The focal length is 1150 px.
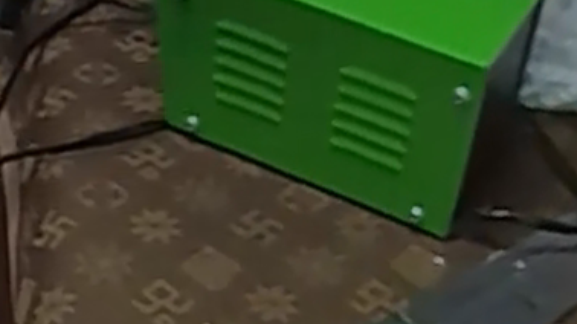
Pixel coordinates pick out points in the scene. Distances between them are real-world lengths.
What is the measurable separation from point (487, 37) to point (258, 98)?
0.110 meters

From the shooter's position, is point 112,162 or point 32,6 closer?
point 112,162

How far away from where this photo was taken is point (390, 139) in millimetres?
507

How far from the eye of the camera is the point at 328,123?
20.55 inches

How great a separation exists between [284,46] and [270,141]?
5.5 centimetres

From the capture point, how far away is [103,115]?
582mm

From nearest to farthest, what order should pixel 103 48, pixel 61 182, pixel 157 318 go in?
pixel 157 318 < pixel 61 182 < pixel 103 48

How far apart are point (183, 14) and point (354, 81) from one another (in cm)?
8.9

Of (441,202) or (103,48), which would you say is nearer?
(441,202)

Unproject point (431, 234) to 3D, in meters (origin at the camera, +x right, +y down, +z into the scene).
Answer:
(0.066, 0.034, 0.528)

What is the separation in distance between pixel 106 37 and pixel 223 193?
5.44 inches

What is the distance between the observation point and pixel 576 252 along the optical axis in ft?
1.699

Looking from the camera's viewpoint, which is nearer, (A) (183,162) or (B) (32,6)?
(A) (183,162)

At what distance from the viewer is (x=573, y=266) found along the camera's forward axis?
0.512 m

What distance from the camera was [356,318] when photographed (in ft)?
1.604

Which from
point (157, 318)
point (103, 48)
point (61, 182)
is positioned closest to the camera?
point (157, 318)

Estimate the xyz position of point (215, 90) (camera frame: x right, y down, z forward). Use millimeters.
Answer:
(-34, -33, 541)

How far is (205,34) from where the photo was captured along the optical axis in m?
0.525

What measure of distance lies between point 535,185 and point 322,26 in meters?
0.143

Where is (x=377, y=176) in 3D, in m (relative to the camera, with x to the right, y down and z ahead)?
(0.041, 0.007, 0.523)

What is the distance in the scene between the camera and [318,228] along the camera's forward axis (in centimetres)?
52.4

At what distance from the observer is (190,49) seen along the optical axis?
537mm

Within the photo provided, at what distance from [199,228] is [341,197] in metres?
0.070
